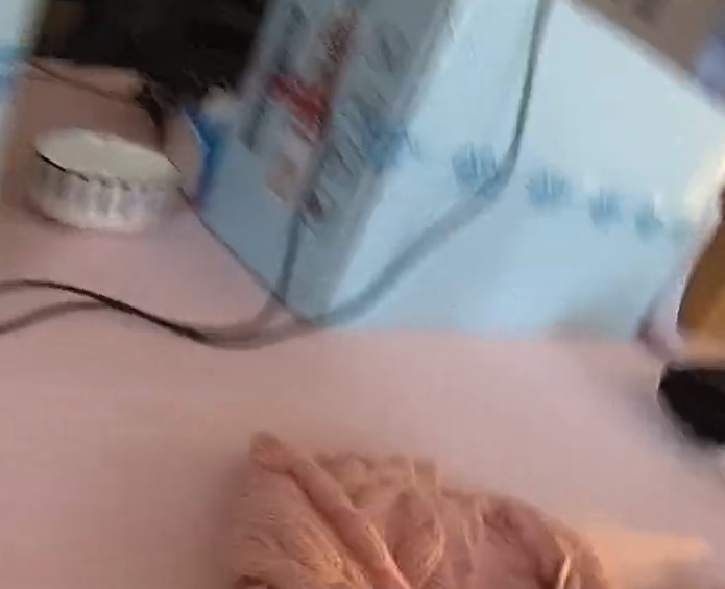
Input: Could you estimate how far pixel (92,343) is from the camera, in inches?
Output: The camera is 15.6 in from pixel (92,343).
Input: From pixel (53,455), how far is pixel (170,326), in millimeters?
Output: roughly 138 mm
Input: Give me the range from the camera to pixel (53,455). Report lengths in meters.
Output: Depth: 0.309 m.
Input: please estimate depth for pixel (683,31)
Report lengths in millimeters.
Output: I'd estimate 5557 mm.
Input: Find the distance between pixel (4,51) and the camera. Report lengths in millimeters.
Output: That's 333 mm.
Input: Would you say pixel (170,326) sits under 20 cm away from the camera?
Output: No
